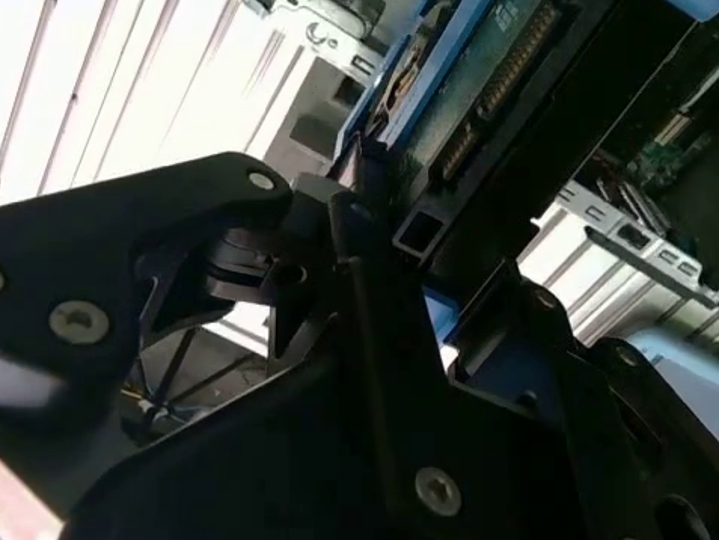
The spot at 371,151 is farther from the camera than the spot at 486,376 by 3.3cm.
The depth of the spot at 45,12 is 45.5cm.
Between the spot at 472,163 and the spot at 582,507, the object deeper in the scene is the spot at 472,163.
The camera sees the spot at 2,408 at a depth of 6.6cm.
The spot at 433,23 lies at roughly 17.0cm from the camera.
